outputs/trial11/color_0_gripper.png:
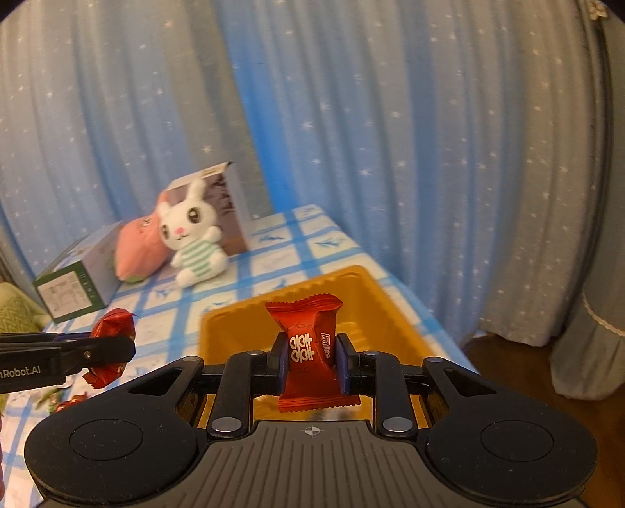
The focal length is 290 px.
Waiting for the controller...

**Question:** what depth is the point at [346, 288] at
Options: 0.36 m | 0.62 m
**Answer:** 0.36 m

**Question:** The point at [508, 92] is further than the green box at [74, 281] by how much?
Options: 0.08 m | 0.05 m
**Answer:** 0.08 m

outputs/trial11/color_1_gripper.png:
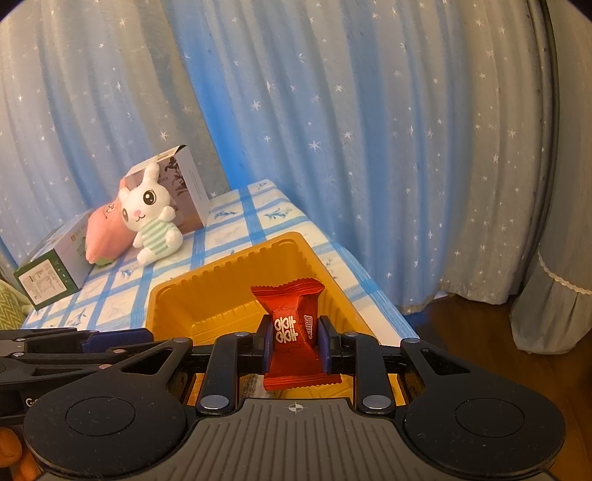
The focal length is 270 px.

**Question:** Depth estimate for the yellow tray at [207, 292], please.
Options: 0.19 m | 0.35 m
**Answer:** 0.35 m

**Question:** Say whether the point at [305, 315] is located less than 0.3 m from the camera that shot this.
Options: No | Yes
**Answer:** Yes

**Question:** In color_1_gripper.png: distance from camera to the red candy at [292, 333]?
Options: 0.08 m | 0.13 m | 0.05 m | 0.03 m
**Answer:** 0.13 m

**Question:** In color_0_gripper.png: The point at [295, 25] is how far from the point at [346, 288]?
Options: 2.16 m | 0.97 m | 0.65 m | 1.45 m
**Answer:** 0.65 m

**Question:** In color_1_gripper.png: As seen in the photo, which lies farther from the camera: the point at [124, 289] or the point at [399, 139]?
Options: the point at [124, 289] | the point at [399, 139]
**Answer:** the point at [399, 139]

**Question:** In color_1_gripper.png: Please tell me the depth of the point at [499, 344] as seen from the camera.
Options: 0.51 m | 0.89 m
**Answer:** 0.89 m

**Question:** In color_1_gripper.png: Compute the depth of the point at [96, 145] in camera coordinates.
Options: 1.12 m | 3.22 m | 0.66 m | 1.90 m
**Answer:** 0.66 m

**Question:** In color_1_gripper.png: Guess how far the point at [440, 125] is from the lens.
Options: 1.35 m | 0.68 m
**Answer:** 0.68 m

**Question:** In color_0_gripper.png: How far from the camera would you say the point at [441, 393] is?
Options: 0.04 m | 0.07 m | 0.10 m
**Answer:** 0.07 m

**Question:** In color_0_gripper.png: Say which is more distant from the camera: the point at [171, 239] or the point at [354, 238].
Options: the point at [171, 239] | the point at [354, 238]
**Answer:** the point at [354, 238]

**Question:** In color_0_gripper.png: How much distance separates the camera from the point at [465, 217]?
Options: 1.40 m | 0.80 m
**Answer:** 0.80 m

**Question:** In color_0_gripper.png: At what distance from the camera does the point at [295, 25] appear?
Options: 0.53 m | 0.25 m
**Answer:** 0.53 m

